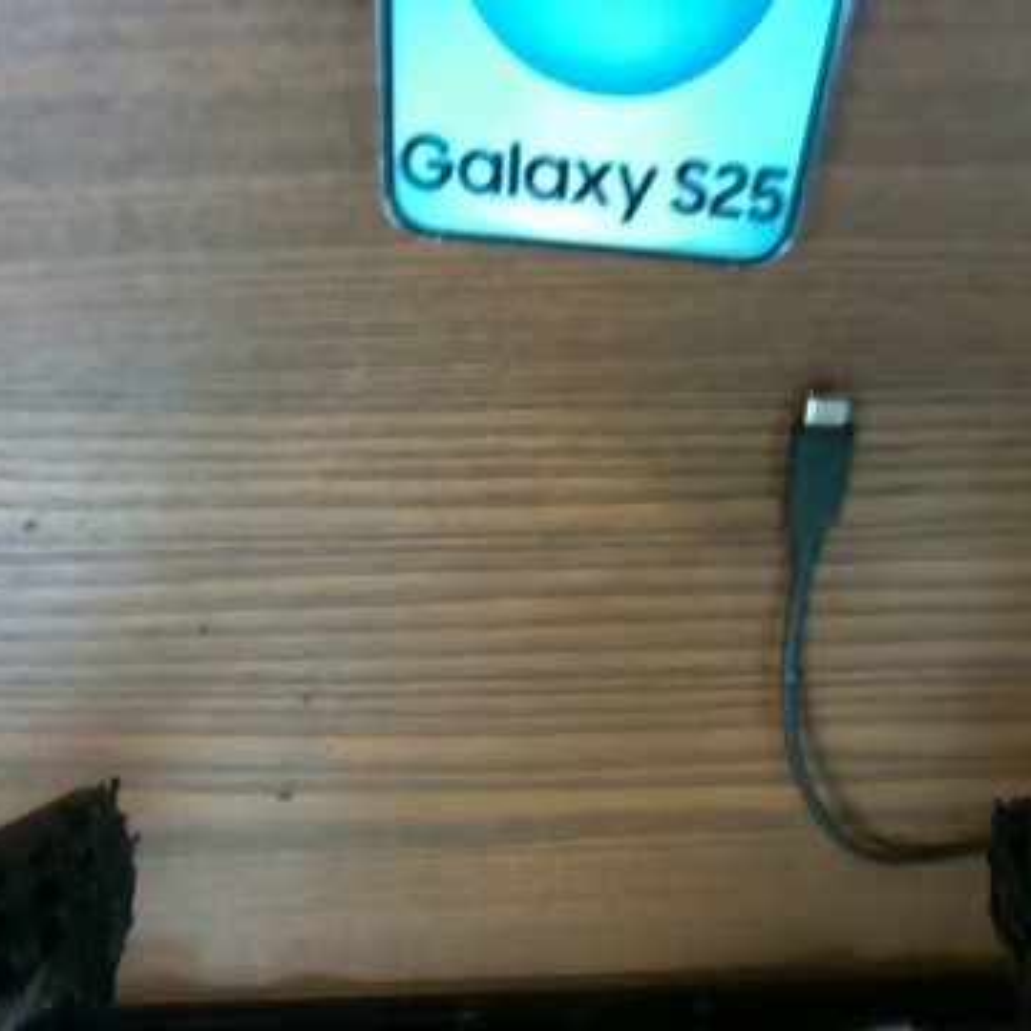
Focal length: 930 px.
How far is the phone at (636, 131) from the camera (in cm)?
14.9
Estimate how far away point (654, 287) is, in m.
0.17
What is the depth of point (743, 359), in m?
0.18
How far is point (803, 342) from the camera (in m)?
0.18
